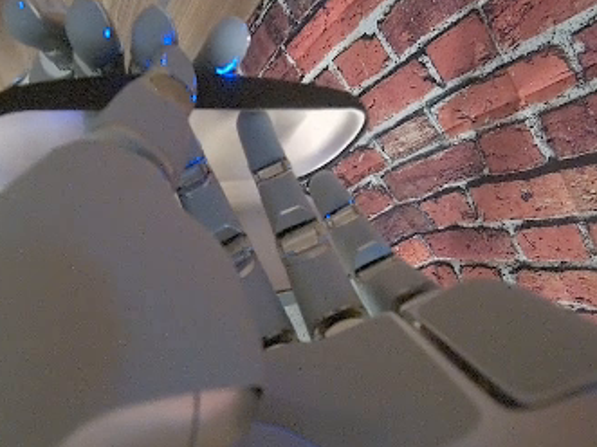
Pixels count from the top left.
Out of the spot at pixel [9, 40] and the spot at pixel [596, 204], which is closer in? spot at pixel [9, 40]
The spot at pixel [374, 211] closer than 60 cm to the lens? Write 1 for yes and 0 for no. 0
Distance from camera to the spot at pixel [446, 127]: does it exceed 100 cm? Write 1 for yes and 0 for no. 0
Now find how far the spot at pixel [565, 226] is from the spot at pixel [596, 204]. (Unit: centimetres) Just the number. 4.7
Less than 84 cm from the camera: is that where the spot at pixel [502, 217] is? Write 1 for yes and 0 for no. 1
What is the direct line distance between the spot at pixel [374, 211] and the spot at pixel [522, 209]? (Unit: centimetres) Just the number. 27.1
